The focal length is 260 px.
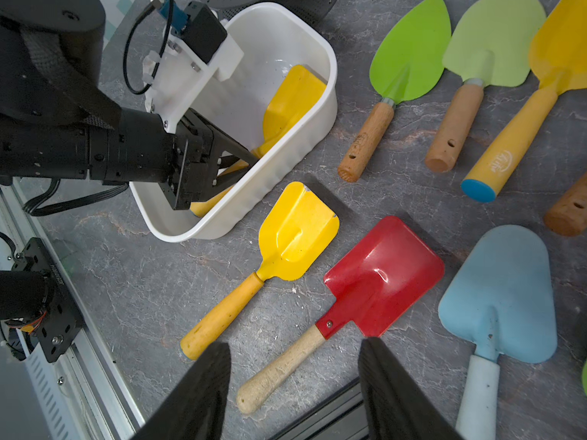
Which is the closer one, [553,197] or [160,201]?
[553,197]

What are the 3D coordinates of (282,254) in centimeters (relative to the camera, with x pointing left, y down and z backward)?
(1.2, 3.3, -27.6)

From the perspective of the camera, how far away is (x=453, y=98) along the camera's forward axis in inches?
9.80

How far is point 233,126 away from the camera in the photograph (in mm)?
339

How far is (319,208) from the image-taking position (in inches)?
10.07

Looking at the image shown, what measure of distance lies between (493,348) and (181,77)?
317 millimetres

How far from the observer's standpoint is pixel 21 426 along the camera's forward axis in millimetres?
363

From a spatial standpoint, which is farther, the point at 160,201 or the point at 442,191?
the point at 160,201

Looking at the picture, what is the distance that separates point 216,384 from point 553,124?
0.306 meters

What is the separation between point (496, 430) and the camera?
195mm

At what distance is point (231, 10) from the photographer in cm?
30.0

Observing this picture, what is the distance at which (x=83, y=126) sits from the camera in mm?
181

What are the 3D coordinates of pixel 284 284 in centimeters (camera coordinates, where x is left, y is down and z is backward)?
(0.9, 6.3, -27.3)

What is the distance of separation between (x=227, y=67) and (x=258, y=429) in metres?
0.318

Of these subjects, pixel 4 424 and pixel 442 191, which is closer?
pixel 442 191

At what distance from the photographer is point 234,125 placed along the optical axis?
33.9cm

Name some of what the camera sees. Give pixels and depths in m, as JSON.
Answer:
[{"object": "red flat-bladed shovel", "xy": [381, 274], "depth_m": 0.236}]

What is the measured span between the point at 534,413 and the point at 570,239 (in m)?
0.125
